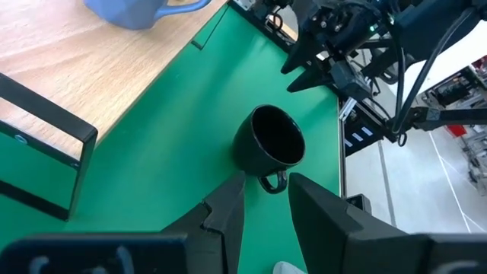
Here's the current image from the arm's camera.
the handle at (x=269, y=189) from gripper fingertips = 31.2cm.
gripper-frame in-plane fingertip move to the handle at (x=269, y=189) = 2.9cm right, 16.4cm down.
